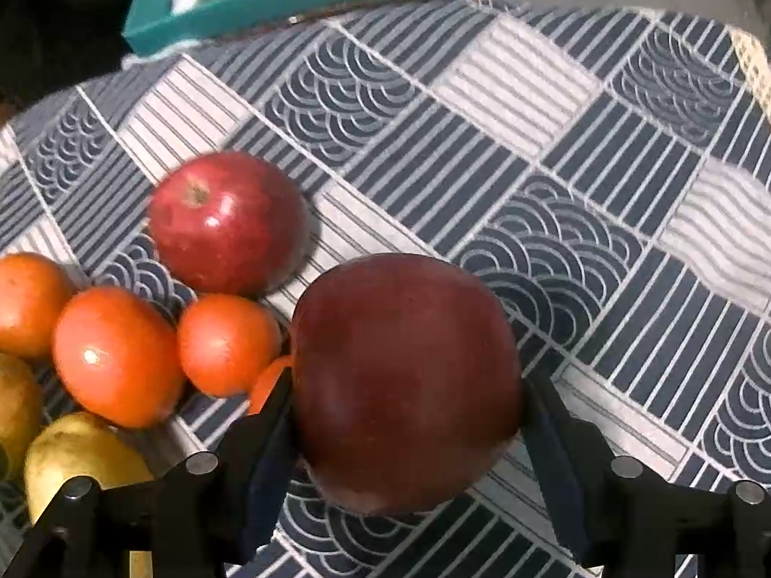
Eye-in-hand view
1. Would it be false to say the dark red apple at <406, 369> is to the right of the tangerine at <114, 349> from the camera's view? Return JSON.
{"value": "no"}
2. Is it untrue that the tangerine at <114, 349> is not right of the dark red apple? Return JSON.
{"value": "no"}
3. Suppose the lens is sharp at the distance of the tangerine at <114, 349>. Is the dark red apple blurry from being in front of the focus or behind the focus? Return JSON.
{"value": "in front of the focus"}
